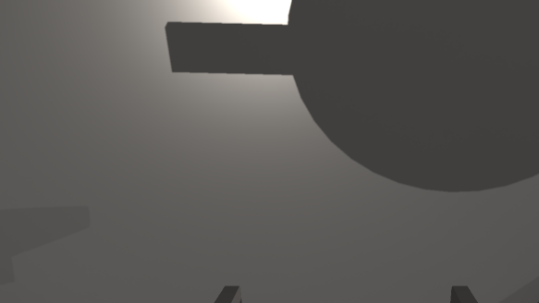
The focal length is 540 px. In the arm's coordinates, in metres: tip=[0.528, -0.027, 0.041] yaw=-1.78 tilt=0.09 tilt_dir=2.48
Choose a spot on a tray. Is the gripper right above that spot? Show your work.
Tray: pixel (347, 79)
Spot straight below the gripper: (355, 133)
Offset right in the picture ≈ -0.003 m
Offset up in the picture ≈ 0.017 m
Picture right, in the arm's axes = (cos(yaw), sin(yaw)) = (cos(-1.78), sin(-1.78)) = (-0.208, -0.978)
Picture up, in the arm's axes = (-sin(yaw), cos(yaw)) = (0.978, -0.208)
Move = offset right × picture right + offset up × picture up = -0.003 × (-0.208, -0.978) + 0.017 × (0.978, -0.208) = (0.017, -0.001) m
Target = tip + move = (0.528, -0.027) + (0.017, -0.001) = (0.545, -0.028) m
Length of the move = √(0.017² + (-0.001)²) = 0.017 m
Lined up (within 0.02 m)? 0.017 < 0.02, so yes
